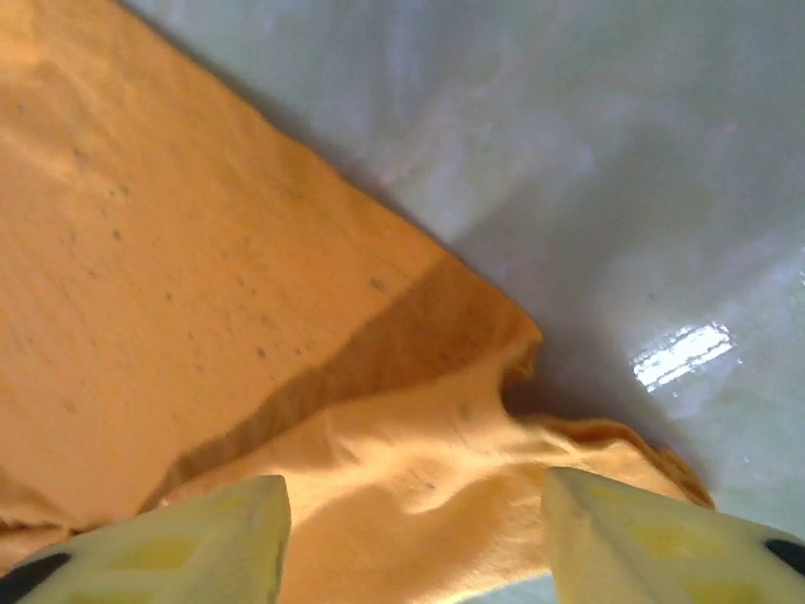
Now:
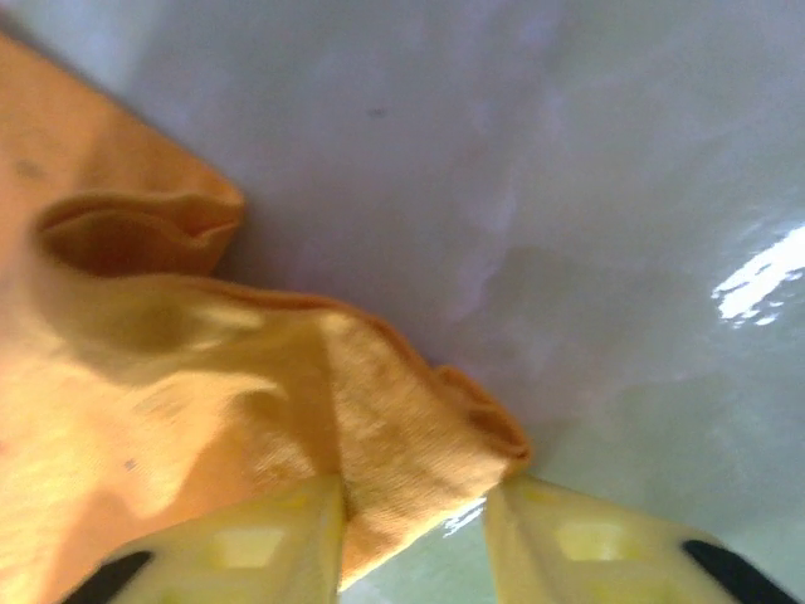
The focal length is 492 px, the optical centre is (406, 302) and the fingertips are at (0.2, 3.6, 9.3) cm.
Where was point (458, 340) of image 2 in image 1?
[674, 429]
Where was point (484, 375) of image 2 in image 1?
[689, 453]
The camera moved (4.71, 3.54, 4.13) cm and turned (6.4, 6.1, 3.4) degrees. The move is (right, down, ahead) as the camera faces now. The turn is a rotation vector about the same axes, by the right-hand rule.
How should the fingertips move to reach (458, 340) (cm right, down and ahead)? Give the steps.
Same point in image 1: (674, 429)
Lens distortion: small
Corrected for the turn = (674, 429) rotated by (-6.4, -6.1, -3.4) degrees = (625, 467)
Parallax in x = 625 - 458 = 167 px
Pixels from centre = 625 - 406 = 219 px
Depth = (focal length × move right - pixels from centre × move ahead) / parallax = (492 × 4.71 - 219 × 4.13) / 167 = (2317.32 - 904.47) / 167 = 1412.85 / 167 = 8.5 cm
Right of the camera = (x - centre x) × depth / focal length = (458 - 406) × 8.5 / 492 = 0.9 cm
Down from the camera = (y - centre y) × depth / focal length = (340 - 302) × 8.5 / 492 = 0.7 cm
From the fingertips = (right, down, depth) - fingertips = (0.9, 0.7, 8.5) - (0.2, 3.6, 9.3) = (0.7, -2.9, -0.8) cm
Between the fingers? no
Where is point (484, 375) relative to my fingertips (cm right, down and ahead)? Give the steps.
Same point in image 1: (689, 453)
Lens distortion: small
Corrected for the turn = (689, 453) rotated by (-6.4, -6.1, -3.4) degrees = (642, 490)
Parallax in x = 642 - 484 = 158 px
Pixels from centre = 642 - 406 = 236 px
Depth = (focal length × move right - pixels from centre × move ahead) / parallax = (492 × 4.71 - 236 × 4.13) / 158 = (2317.32 - 974.68) / 158 = 1342.64 / 158 = 8.5 cm
Right of the camera = (x - centre x) × depth / focal length = (484 - 406) × 8.5 / 492 = 1.3 cm
Down from the camera = (y - centre y) × depth / focal length = (375 - 302) × 8.5 / 492 = 1.3 cm
From the fingertips = (right, down, depth) - fingertips = (1.3, 1.3, 8.5) - (0.2, 3.6, 9.3) = (1.1, -2.3, -0.8) cm
Between the fingers? no
